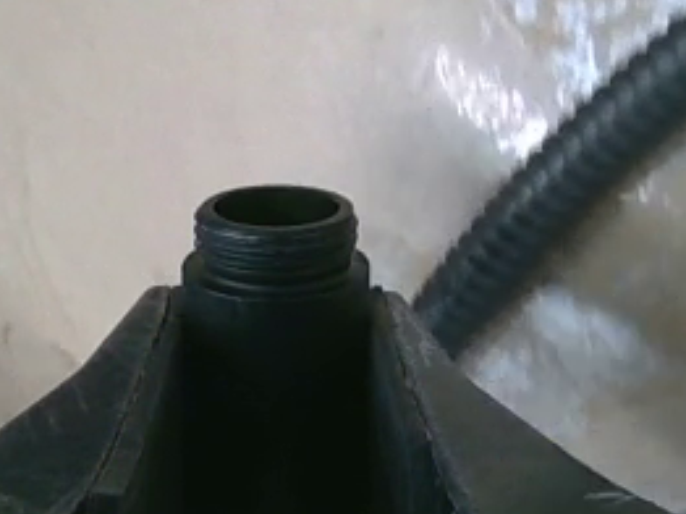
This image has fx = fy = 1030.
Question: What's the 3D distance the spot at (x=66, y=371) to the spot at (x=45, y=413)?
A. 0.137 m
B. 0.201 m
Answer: B

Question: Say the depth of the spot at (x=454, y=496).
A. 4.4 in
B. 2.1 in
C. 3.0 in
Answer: C

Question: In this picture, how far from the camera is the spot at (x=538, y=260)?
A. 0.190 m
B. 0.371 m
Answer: A

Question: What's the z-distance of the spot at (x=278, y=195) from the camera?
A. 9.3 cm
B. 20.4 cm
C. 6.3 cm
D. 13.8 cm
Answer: D

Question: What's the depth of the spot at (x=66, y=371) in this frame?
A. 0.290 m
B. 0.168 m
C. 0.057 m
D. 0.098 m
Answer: A

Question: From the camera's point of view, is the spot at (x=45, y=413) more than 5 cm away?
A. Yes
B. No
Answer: A

